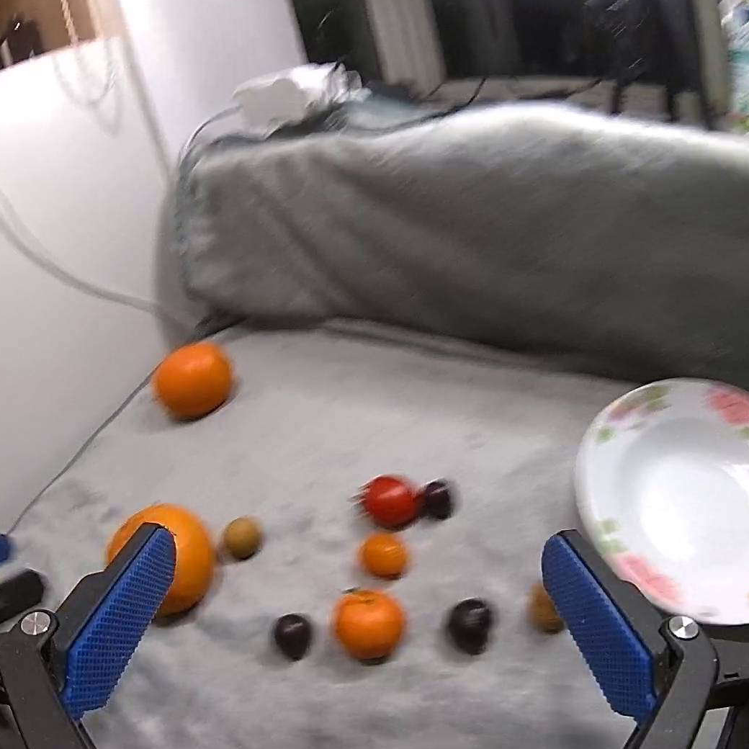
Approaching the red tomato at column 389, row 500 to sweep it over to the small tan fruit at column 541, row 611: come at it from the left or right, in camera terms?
left
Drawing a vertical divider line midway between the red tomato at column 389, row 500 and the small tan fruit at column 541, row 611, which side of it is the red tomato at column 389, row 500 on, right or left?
left
